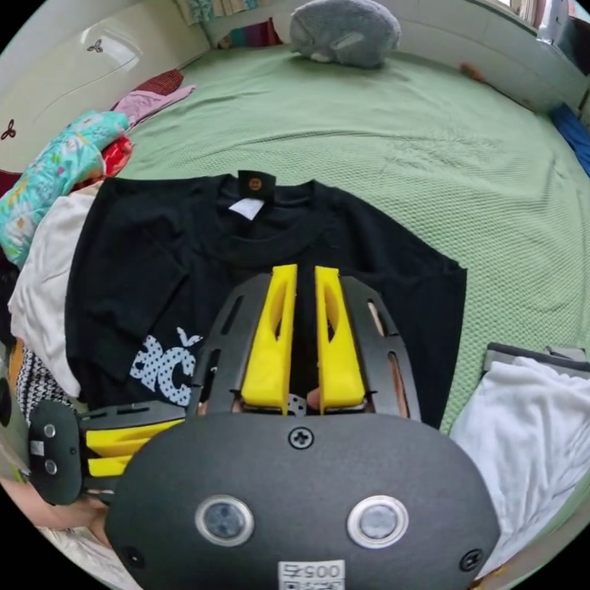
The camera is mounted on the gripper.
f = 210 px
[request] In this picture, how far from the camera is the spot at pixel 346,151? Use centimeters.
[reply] 32.2
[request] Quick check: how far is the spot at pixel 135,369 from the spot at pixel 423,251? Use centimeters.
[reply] 45.9
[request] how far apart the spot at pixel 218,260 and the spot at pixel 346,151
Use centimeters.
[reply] 29.1
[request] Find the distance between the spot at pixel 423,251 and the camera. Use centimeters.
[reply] 24.1
